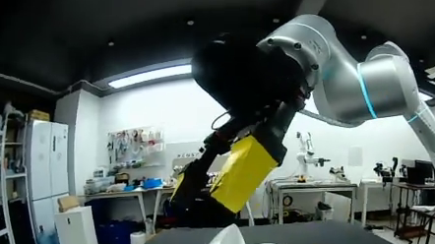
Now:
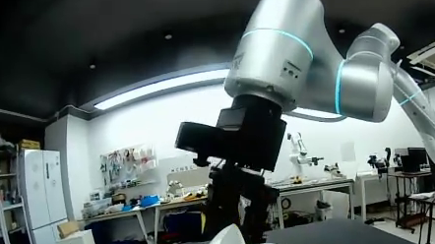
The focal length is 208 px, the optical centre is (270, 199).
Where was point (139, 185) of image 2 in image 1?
[143, 167]
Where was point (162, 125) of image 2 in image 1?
[174, 109]
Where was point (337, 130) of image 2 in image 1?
[346, 135]
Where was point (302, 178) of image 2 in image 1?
[307, 177]
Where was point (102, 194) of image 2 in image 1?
[106, 172]
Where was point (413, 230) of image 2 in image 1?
[411, 242]
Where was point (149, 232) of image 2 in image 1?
[148, 215]
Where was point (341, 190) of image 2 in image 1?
[344, 194]
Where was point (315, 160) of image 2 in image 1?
[321, 161]
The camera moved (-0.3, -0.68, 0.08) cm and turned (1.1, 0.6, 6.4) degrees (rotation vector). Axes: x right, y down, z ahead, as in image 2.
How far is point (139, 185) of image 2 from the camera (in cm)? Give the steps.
In image 1: (143, 167)
Lens distortion: too large to triangulate
Depth ~ 282.4 cm
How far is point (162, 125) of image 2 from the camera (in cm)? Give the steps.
In image 1: (174, 109)
Lens distortion: too large to triangulate
Depth ~ 281.8 cm
